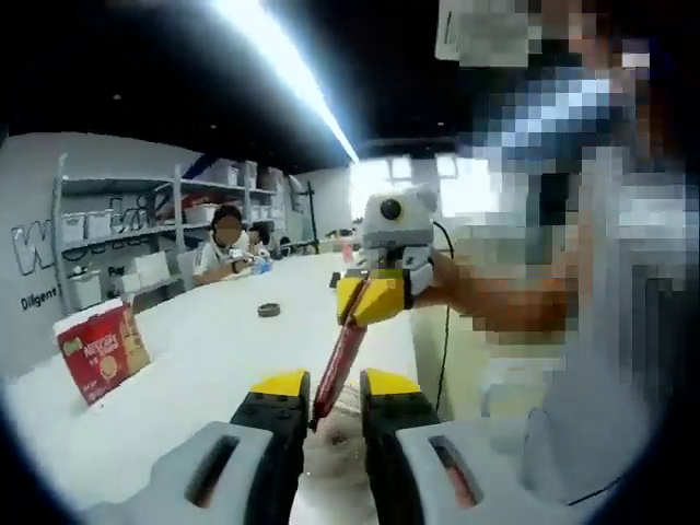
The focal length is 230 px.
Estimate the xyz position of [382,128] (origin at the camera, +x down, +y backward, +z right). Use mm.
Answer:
(-2416, -3538, 717)

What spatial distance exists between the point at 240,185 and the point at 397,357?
154.98 inches

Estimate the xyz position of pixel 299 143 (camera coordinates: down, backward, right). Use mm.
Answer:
(-2315, -3937, -810)

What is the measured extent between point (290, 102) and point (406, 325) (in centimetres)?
308.6

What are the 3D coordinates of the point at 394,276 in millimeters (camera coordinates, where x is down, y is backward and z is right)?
(8, -175, 40)

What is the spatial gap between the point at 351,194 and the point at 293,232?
155.3 cm

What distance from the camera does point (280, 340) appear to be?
0.553m

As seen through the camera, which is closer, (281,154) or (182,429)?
(182,429)

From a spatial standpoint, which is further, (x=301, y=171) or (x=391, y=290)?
(x=301, y=171)

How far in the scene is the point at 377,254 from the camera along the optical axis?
23.2 centimetres

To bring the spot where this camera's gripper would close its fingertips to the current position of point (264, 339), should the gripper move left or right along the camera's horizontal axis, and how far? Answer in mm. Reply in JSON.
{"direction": "left", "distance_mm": 201}

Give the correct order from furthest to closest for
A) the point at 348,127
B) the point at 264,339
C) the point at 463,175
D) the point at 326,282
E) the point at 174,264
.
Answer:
the point at 463,175 → the point at 348,127 → the point at 174,264 → the point at 326,282 → the point at 264,339

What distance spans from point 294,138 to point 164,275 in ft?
10.207

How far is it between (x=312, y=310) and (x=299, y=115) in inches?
126.37

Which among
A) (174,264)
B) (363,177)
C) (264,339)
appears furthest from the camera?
(363,177)

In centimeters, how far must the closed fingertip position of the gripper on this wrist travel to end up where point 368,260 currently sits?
11.7

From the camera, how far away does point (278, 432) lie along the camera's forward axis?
0.190ft

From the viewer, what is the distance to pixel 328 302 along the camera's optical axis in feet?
2.667

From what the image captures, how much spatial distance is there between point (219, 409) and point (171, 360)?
0.270m

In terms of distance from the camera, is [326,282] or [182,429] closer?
[182,429]

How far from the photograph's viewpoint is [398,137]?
3.880 m

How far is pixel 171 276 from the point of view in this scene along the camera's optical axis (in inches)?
83.15

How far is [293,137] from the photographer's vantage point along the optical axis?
3600 mm

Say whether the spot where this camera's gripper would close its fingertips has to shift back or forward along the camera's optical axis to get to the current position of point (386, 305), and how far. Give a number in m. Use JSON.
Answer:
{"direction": "forward", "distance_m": 0.029}

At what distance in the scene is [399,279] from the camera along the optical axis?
0.541 feet

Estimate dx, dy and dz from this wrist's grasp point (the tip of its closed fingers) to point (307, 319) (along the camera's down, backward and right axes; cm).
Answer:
(11.3, -55.1, -9.8)

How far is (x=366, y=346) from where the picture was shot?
492 mm
